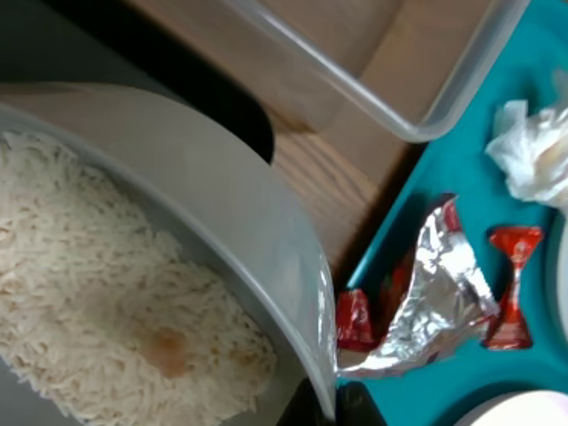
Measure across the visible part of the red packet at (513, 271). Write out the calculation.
Actual size ~ 8.1 cm
Opposite edges: (509, 348), (516, 227)
Size in pixels = sqrt((516 - 509)**2 + (348 - 227)**2) = 121 px
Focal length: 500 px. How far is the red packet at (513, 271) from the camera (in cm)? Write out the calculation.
Distance = focal length * actual size / size in pixels = 500 * 8.1 / 121 = 33.5 cm
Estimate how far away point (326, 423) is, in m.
0.076
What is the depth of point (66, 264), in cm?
12.1
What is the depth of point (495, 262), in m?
0.339
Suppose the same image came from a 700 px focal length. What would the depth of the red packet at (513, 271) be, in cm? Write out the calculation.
Distance = focal length * actual size / size in pixels = 700 * 8.1 / 121 = 46.9 cm
